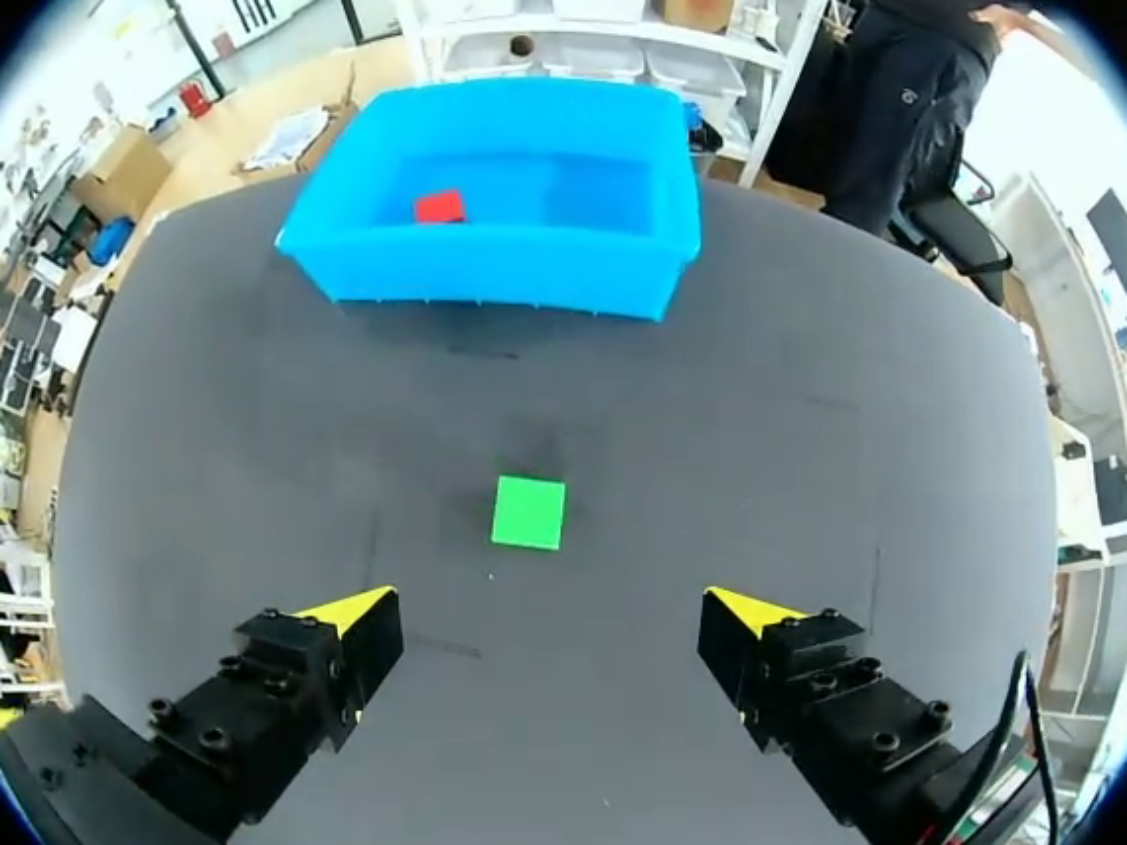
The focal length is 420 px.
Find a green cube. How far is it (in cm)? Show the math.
Position in the image: (529, 510)
Endpoints: (493, 508), (564, 517)
Span in the image = √((564 - 493)² + (517 - 508)²) = 72 px
Physical span ≈ 3.0 cm
Depth = focal length · physical span / span in the image = 420 · 3.0 / 72 = 17.5 cm
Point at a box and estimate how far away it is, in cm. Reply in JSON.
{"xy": [496, 275], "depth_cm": 20.4}
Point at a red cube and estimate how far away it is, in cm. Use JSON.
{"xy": [439, 208], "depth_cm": 21.7}
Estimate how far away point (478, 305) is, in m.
0.233
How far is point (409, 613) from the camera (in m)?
0.192
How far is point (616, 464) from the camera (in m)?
0.211
